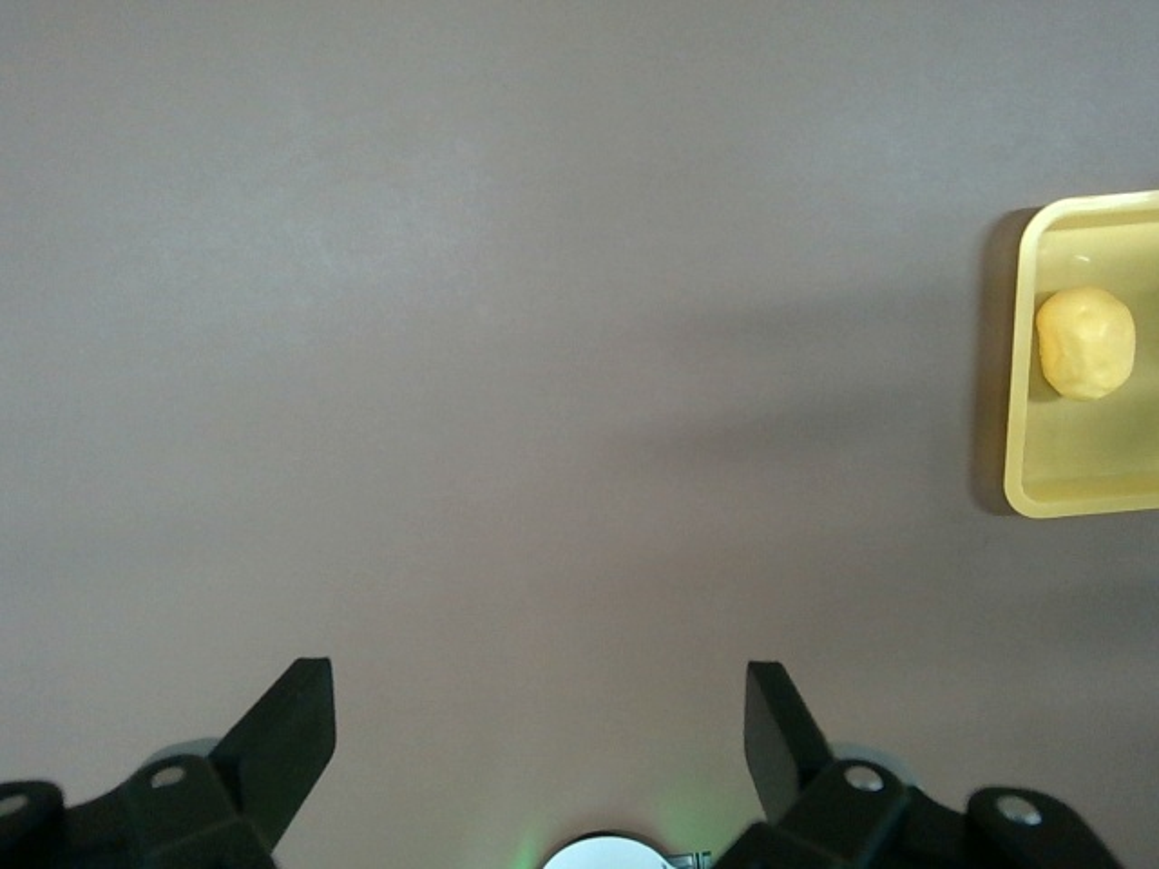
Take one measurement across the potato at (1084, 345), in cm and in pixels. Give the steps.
Actual size ≈ 8.8 cm
Edges: (1084, 288), (1084, 399)
Size in the image = 399 − 288 = 111 px
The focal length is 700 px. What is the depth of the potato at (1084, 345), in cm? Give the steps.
Distance from the camera = focal length × actual size ÷ size in the image = 700 × 8.8 ÷ 111 = 55.5 cm
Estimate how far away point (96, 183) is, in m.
0.55
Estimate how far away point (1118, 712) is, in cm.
65.2
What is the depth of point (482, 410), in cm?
58.7
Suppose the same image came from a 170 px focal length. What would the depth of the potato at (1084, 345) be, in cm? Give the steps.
Distance from the camera = focal length × actual size ÷ size in the image = 170 × 8.8 ÷ 111 = 13.5 cm
